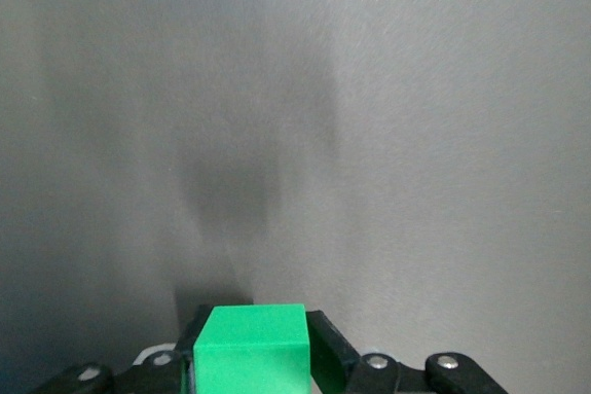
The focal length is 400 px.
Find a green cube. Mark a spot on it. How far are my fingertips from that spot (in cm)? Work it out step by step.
Where the fingertips would meet: at (263, 344), depth ≈ 16.4 cm
Green cube: at (252, 358), depth ≈ 11.9 cm
Ahead = object depth - fingertip depth = 11.9 - 16.4 = -4.5 cm
Right of the fingertips ≈ -0.1 cm
Down from the fingertips ≈ -1.3 cm
Total distance = √(ahead² + right² + down²) = √((-4.5)² + (-0.1)² + (-1.3)²) = 4.7 cm
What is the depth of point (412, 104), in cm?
20.3
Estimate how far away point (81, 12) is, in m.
0.198
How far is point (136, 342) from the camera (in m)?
0.232
